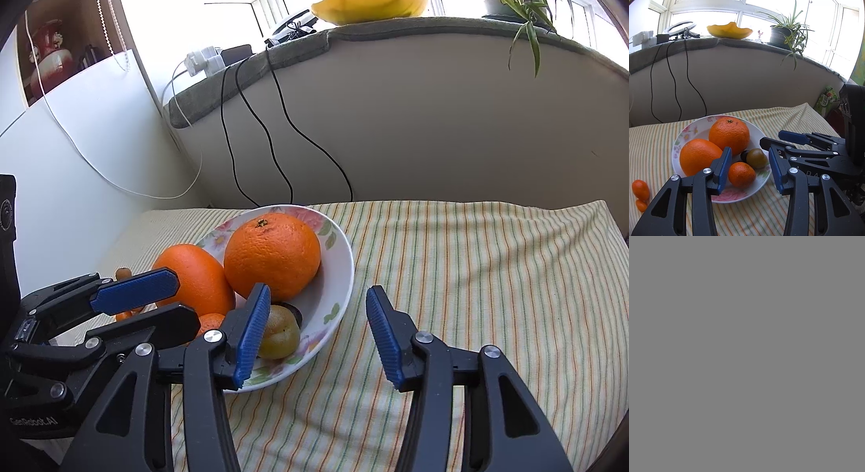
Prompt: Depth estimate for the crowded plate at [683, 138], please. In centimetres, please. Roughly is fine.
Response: About 18 centimetres.

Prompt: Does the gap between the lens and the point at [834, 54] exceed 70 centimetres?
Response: yes

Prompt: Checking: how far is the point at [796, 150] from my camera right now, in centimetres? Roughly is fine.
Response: 11 centimetres or so.

